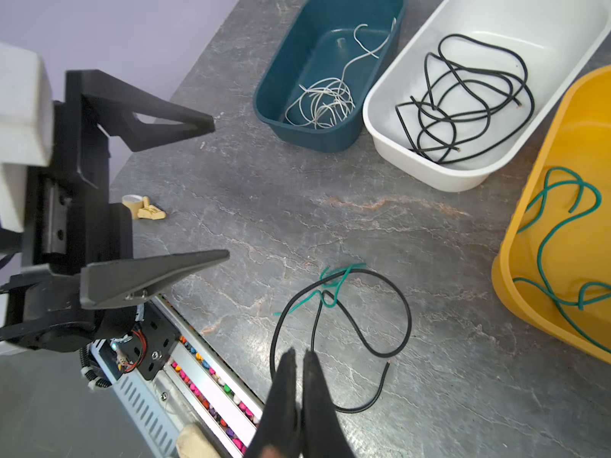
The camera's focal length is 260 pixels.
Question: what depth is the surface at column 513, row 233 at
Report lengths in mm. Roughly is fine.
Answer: 226 millimetres

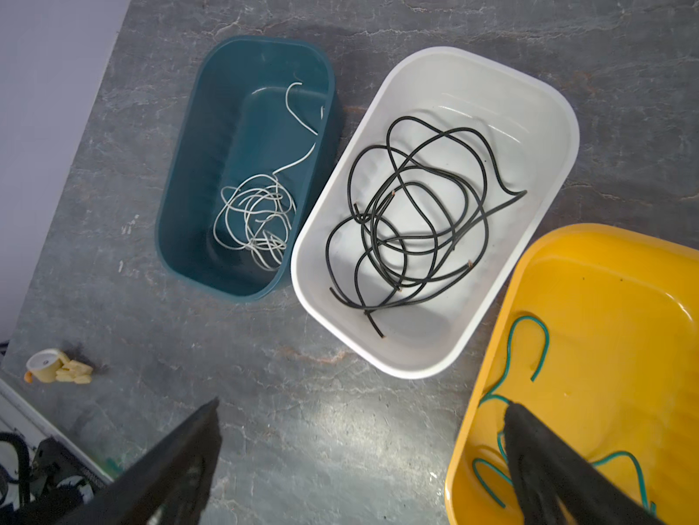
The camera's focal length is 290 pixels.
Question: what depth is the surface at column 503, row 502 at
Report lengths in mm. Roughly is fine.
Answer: 259 millimetres

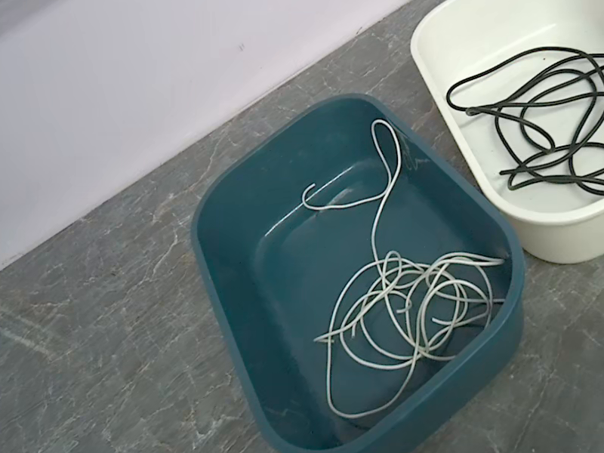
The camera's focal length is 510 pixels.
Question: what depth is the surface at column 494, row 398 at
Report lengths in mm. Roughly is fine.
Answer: 278 millimetres

